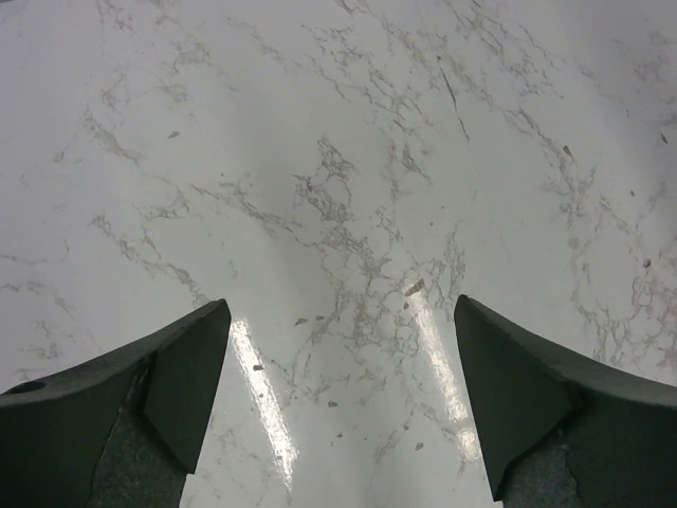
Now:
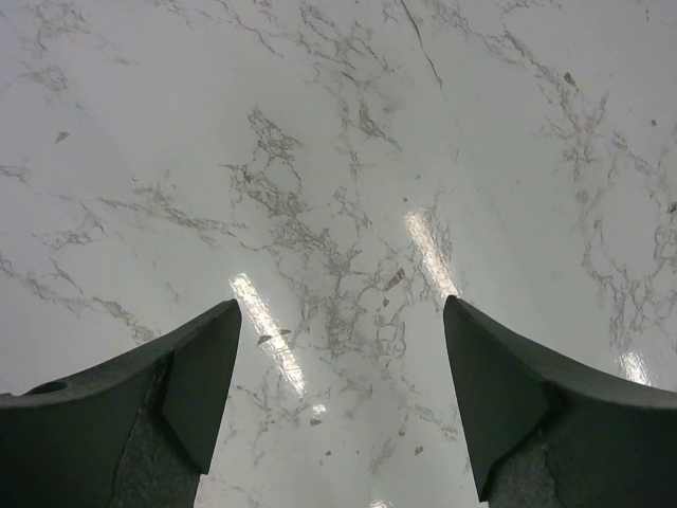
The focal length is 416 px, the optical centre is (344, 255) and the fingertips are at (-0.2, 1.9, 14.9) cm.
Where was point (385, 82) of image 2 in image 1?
[425, 131]
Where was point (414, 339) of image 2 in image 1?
[426, 341]
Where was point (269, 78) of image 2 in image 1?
[338, 116]
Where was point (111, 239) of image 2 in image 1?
[193, 218]
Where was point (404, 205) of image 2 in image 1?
[430, 228]
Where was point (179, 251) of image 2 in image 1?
[245, 236]
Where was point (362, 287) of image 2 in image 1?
[388, 290]
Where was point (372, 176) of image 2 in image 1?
[407, 201]
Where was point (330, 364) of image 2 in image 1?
[352, 353]
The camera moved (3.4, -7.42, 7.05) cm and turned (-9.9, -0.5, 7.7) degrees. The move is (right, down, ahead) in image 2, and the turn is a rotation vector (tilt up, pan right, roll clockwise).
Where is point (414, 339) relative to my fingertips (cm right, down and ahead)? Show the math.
In image 1: (426, 341)
Lens distortion: small
Without the rotation = (426, 341) rotated by (9.9, 0.5, -7.7) degrees = (434, 257)
Parallax in y = 257 − 339 = -82 px
Pixels from centre = 257 − 255 = 2 px
Depth = (focal length × move down − pixels from centre × move ahead) ÷ parallax = (416 × (-7.42) − 2 × 7.05) ÷ (-82) = (-3086.72 − 14.1) ÷ (-82) = -3100.82 ÷ (-82) = 37.8 cm
Right of the camera = (x − centre x) × depth ÷ focal length = (414 − 344) × 37.8 ÷ 416 = 6.4 cm
Down from the camera = (y − centre y) × depth ÷ focal length = (339 − 255) × 37.8 ÷ 416 = 7.6 cm
From the fingertips = (right, down, depth) − fingertips = (6.4, 7.6, 37.8) − (-0.2, 1.9, 14.9) = (6.6, 5.7, 22.9) cm
Is that point where the fingertips would close? no
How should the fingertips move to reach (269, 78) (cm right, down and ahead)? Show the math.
In image 1: (338, 116)
Lens distortion: small
Without the rotation = (338, 116) rotated by (9.9, 0.5, -7.7) degrees = (316, 33)
Parallax in x = 316 − 269 = 47 px
Pixels from centre = 316 − 344 = -28 px
Depth = (focal length × move right − pixels from centre × move ahead) ÷ parallax = (416 × 3.4 − (-28) × 7.05) ÷ 47 = (1414.4 − (-197.4)) ÷ 47 = 1611.8 ÷ 47 = 34.3 cm
Right of the camera ≈ -6.3 cm
Down from the camera ≈ -14.7 cm
From the fingertips = (right, down, depth) − fingertips = (-6.3, -14.7, 34.3) − (-0.2, 1.9, 14.9) = (-6.1, -16.6, 19.4) cm
Is that point where the fingertips would close? no
